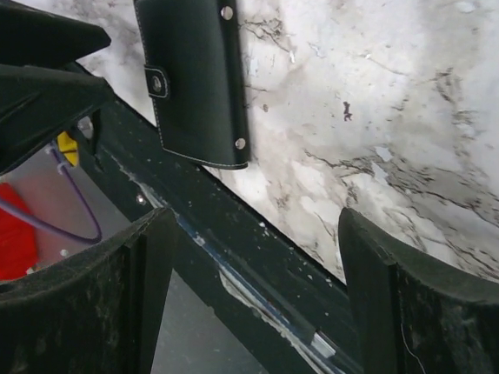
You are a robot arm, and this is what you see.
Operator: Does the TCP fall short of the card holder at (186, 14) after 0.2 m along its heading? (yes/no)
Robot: No.
